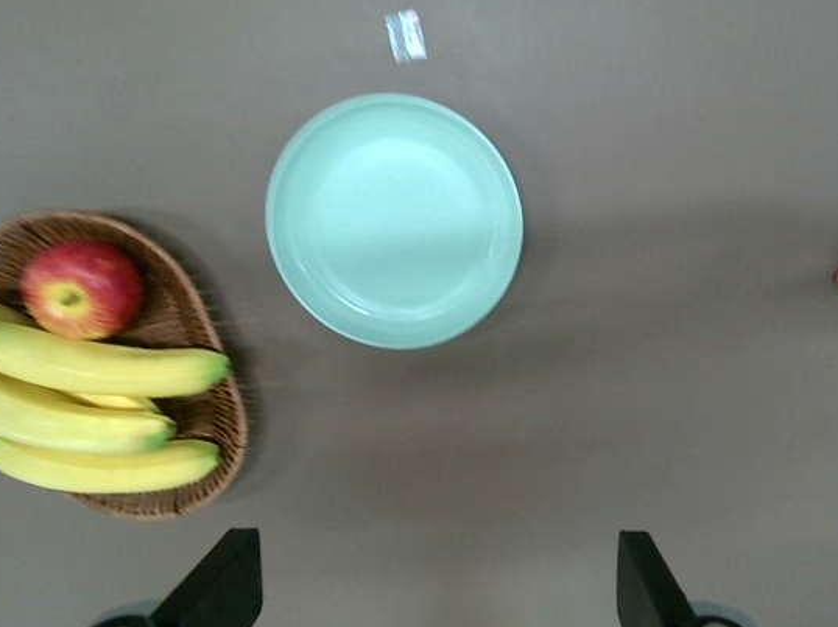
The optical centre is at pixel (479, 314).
### How would the fingertips need to move, in mm along the camera axes x right, y forward, z up, to reach the small pale scrap? Give x, y, z.
(-46, 285, 278)

### Work out the vector from the gripper's fingertips to the red-yellow apple, giving x, y, z in mm along the camera axes x right, y forward, z up.
(-282, 275, 84)

